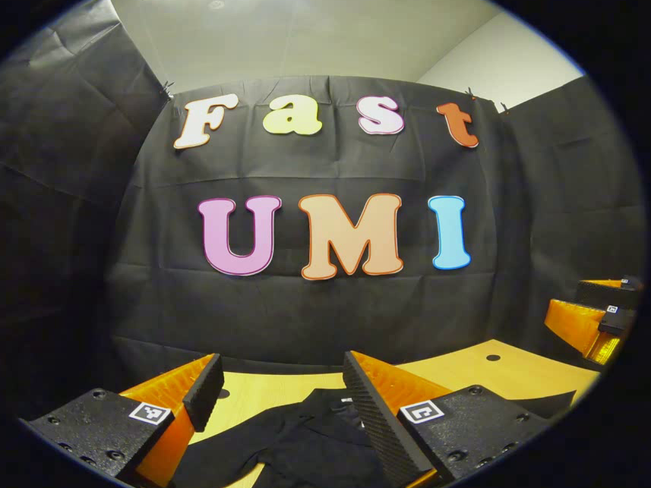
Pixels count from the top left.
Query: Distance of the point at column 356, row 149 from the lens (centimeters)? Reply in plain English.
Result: The point at column 356, row 149 lies at roughly 80.0 cm from the camera.
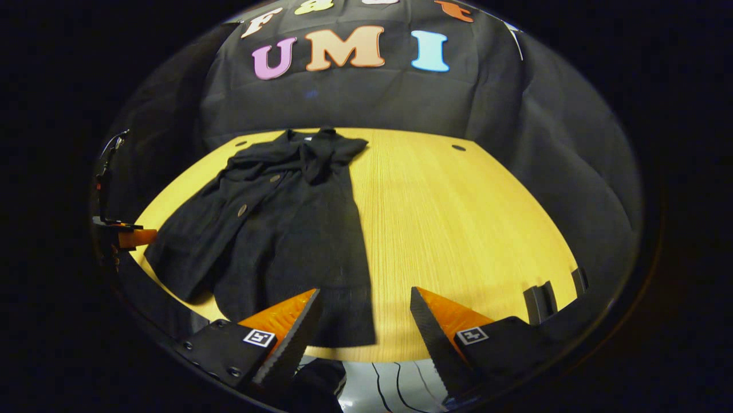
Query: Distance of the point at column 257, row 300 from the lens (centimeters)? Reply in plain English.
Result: The point at column 257, row 300 lies at roughly 17.1 cm from the camera.
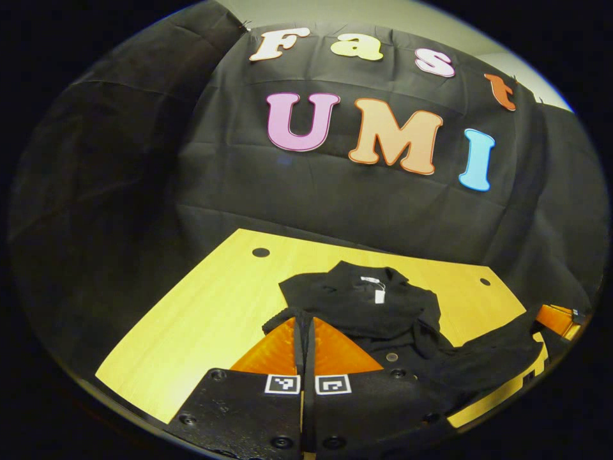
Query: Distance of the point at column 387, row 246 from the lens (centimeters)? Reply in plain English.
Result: The point at column 387, row 246 lies at roughly 77.7 cm from the camera.
